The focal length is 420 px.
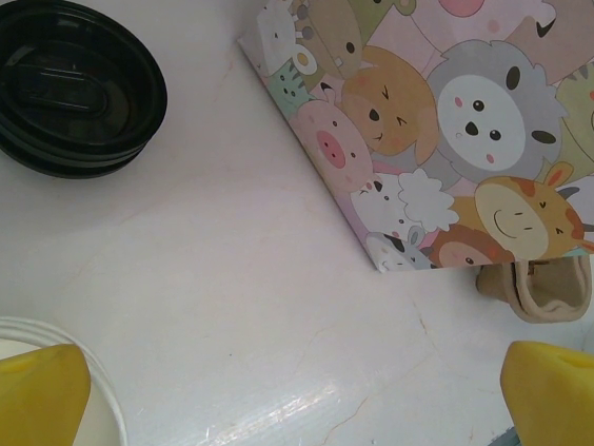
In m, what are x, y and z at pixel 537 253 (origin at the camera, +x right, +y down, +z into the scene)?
(0.123, 0.016, 0.214)

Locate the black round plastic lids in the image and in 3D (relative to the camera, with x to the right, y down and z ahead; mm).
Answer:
(65, 84), at (-123, -73, 214)

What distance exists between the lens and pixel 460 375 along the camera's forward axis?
363 millimetres

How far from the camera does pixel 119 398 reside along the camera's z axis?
233mm

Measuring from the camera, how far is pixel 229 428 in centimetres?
26.0

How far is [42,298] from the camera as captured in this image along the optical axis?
22.1 cm

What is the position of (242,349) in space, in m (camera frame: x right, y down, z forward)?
(-0.035, 0.082, 0.272)

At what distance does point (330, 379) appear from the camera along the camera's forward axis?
30.0 centimetres

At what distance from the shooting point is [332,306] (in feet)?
1.018

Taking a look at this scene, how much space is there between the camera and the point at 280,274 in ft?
0.962

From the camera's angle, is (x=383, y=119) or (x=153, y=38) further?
(x=153, y=38)

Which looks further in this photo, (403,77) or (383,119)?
(383,119)

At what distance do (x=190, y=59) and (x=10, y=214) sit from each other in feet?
0.495

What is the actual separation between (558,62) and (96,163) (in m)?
0.211

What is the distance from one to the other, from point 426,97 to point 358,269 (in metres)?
0.154

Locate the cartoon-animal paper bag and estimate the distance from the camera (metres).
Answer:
[444, 137], 0.215 metres

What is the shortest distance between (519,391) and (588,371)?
1.7cm

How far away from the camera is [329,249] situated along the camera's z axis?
316mm

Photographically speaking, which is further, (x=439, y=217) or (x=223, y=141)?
(x=223, y=141)
